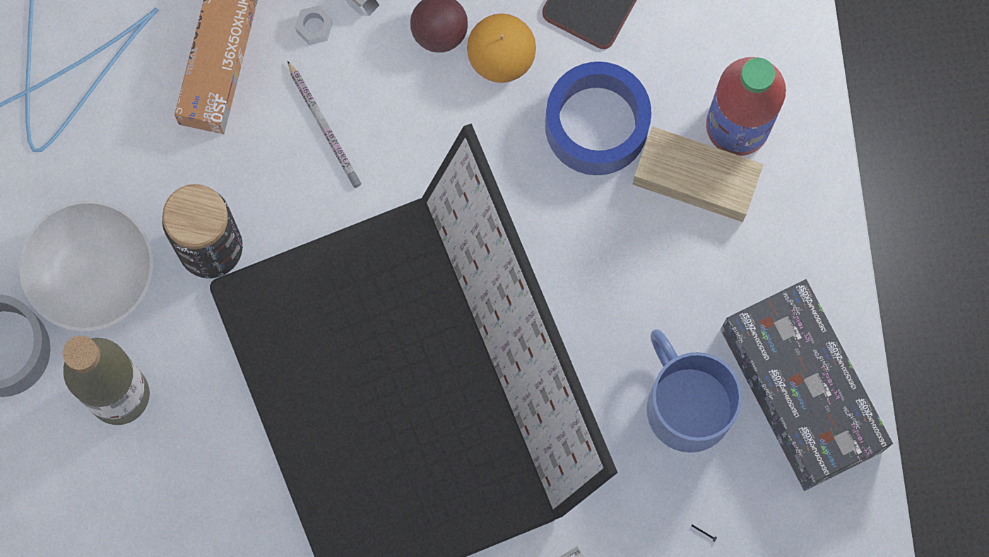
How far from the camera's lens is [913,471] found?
300.4 cm

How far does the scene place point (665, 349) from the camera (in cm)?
228.7

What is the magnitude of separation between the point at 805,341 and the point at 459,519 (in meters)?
0.366

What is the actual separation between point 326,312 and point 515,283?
243 mm

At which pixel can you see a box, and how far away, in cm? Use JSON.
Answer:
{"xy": [805, 384], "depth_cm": 229.1}

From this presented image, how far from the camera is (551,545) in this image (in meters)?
2.322

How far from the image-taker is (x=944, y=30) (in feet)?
10.229

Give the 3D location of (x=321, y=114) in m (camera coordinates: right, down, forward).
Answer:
(-0.169, -0.161, 2.398)

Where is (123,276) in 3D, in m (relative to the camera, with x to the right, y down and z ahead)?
(-0.358, -0.002, 2.367)

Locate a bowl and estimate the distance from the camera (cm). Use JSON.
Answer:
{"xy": [85, 265], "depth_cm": 236.9}

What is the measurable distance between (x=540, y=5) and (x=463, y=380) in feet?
1.266

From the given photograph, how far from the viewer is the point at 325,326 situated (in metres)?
2.350

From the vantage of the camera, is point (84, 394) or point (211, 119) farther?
point (211, 119)

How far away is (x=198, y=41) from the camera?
2380 millimetres

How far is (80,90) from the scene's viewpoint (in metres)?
2.409

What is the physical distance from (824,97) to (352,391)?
54.5 cm

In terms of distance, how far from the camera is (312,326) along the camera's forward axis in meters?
2.351

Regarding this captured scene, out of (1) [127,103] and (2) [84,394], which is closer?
(2) [84,394]

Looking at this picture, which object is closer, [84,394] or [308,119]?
[84,394]
